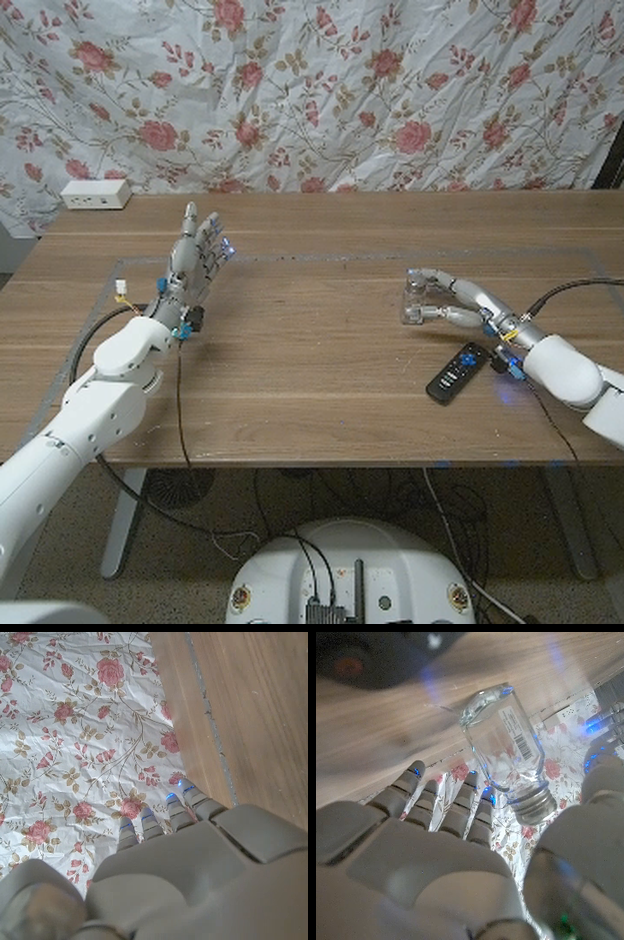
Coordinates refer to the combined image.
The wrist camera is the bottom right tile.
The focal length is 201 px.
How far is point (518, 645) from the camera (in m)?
0.11
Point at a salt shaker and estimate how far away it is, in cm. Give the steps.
Position in the image: (504, 742)
Opposite edges: (483, 771), (539, 743)
Size in the image = sqrt((539 - 483)**2 + (771 - 743)**2) = 63 px
Real size ~ 4.6 cm
Depth = focal length * real size / size in the image = 201 * 4.6 / 63 = 14.7 cm
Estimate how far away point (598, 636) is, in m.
0.17
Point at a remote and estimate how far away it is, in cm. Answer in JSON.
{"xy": [386, 643], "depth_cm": 6.1}
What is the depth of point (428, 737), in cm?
17.6
